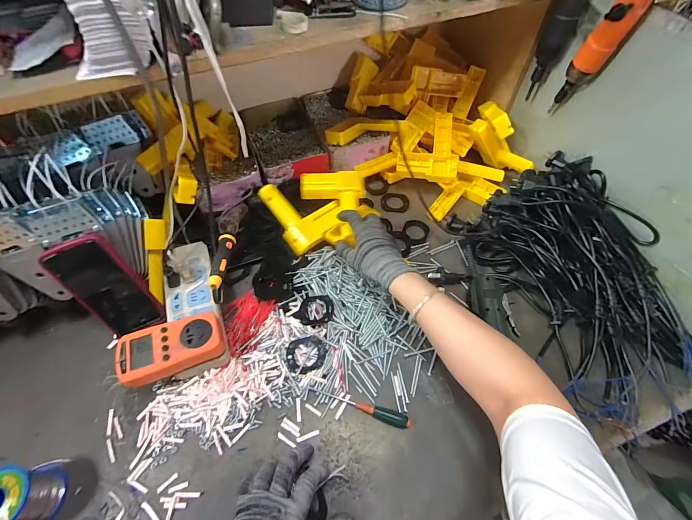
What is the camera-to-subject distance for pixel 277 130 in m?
0.743

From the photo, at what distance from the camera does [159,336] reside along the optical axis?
439mm

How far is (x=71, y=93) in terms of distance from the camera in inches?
14.36

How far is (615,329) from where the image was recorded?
0.483m

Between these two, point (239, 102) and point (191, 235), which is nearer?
point (191, 235)

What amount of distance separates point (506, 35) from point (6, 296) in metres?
0.937

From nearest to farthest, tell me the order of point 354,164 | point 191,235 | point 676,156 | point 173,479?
point 173,479 < point 676,156 < point 191,235 < point 354,164

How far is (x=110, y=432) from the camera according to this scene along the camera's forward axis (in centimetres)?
44.4

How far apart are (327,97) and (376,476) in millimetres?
744

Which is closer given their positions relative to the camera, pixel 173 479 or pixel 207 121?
pixel 173 479

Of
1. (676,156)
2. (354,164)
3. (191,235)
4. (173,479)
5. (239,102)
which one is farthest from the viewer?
(239,102)

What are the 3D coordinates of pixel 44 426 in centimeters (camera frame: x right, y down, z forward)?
(-42.0, 23.2, 45.1)

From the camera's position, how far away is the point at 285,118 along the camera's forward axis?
0.747m

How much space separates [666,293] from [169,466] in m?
0.778

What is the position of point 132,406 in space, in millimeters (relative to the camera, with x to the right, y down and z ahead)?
(-306, 210, 465)

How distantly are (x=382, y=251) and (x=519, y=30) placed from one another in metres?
0.506

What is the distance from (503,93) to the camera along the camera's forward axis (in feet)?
2.197

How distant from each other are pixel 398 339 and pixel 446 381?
0.091 metres

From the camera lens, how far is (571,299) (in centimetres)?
53.3

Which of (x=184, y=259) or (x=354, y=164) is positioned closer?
(x=184, y=259)

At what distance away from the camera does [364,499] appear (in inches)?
15.85

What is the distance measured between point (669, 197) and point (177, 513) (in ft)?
2.623

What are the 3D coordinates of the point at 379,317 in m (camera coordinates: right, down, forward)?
(0.054, 0.091, 0.518)
